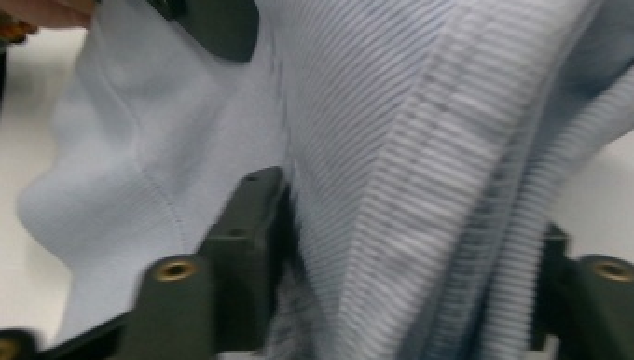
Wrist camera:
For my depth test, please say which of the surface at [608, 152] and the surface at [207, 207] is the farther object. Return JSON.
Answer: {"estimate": "surface at [608, 152]"}
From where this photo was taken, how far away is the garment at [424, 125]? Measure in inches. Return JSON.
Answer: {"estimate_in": 2.2}
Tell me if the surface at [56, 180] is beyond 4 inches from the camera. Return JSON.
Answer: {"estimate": true}
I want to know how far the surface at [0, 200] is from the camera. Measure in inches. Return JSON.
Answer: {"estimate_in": 8.1}
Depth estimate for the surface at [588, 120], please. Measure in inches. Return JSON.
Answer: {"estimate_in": 2.4}
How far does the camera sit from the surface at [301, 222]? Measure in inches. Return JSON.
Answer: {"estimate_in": 3.3}
